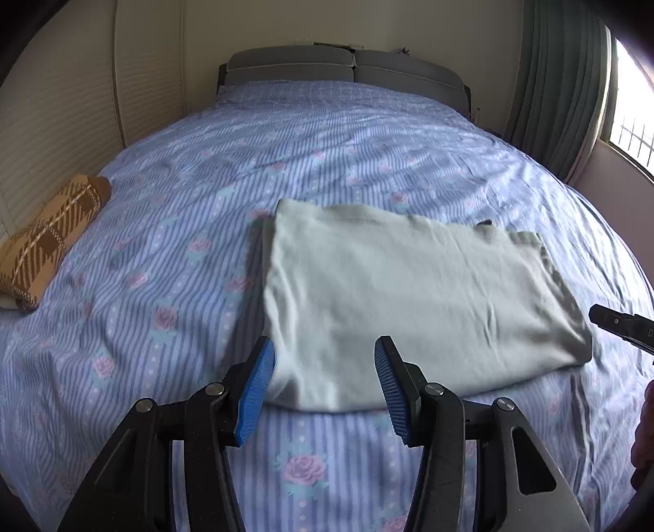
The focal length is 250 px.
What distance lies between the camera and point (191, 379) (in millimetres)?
135

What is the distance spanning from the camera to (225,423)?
0.207ft

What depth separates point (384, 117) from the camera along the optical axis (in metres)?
0.649

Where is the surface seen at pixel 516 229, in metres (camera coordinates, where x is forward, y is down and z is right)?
(0.272, -0.068, 0.269)

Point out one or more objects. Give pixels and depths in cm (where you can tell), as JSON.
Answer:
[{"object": "pale grey-green garment", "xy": [409, 299], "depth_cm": 18.4}, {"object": "grey headboard", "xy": [348, 70], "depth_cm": 128.6}, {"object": "folded brown plaid cloth", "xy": [48, 242]}, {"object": "window", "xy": [635, 102]}, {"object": "bed", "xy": [327, 143]}]

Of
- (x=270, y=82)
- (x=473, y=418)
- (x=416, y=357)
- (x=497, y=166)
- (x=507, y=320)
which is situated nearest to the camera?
(x=473, y=418)

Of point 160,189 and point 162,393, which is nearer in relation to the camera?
point 162,393

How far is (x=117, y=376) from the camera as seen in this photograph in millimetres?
125

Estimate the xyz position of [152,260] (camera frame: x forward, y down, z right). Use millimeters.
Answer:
(201, -17, -165)

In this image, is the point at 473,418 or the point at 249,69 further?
the point at 249,69

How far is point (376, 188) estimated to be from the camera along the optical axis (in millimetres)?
292

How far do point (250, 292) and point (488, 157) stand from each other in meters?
0.686

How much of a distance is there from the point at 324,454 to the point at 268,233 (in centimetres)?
18.0

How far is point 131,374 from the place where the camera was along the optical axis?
0.419 feet

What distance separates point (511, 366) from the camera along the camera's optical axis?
0.504 ft

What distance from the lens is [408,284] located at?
0.631 feet

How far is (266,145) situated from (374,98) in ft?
3.367

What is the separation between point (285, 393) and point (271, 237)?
0.132 m
